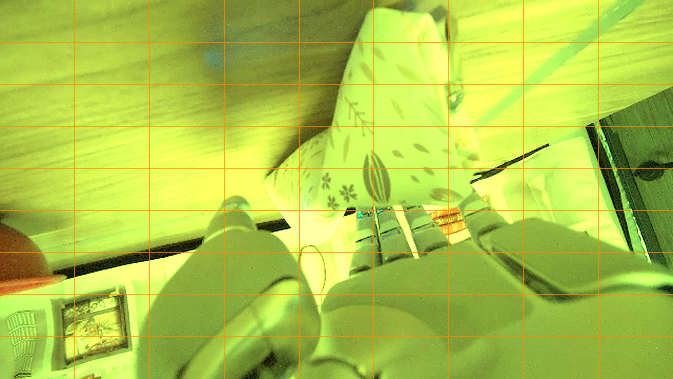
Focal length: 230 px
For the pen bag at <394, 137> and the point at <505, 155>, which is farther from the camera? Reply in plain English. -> The point at <505, 155> is farther.
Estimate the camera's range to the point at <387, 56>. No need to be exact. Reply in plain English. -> Somewhere near 8 centimeters.
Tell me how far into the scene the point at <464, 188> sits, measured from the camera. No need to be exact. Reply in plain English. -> It's about 9 centimeters away.
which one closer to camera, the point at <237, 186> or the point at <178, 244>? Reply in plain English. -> The point at <237, 186>.
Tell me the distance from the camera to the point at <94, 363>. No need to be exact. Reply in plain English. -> Approximately 52 centimeters.
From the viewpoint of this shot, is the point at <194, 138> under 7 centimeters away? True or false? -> false
